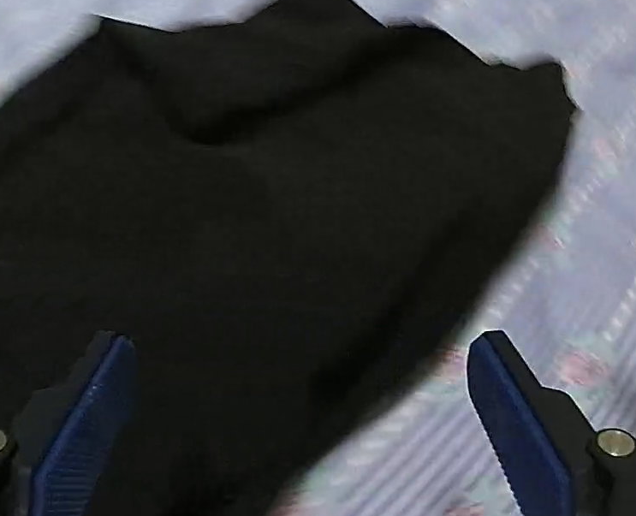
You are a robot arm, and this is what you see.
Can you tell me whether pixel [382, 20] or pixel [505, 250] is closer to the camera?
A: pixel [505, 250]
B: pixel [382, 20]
A: pixel [505, 250]
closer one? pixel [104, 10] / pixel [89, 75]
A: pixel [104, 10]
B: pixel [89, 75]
B: pixel [89, 75]
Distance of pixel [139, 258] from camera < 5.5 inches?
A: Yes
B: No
B: No
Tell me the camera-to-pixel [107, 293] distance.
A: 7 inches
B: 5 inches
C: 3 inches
A: 7 inches
